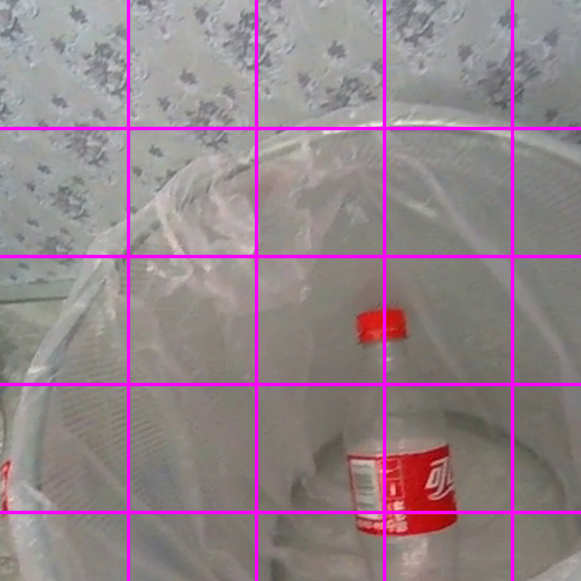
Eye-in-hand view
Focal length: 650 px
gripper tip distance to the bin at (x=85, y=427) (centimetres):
19.2
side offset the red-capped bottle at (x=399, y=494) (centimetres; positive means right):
6.4
